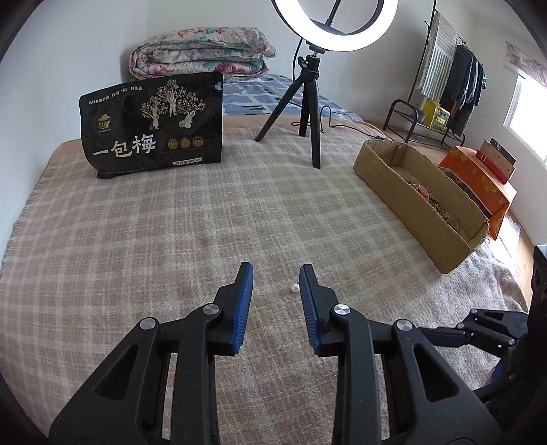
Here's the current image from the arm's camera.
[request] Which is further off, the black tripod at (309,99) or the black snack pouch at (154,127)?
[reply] The black tripod
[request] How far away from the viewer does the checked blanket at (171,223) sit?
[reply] ~22.7 cm
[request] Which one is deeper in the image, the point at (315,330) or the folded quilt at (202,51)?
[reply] The folded quilt at (202,51)
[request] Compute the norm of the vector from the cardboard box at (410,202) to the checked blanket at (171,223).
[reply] ~32.3 cm
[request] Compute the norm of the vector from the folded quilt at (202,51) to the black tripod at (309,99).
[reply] ~83.8 cm
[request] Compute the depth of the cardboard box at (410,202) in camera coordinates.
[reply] ~26.1 cm
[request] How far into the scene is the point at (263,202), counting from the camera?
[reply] ~27.4 cm
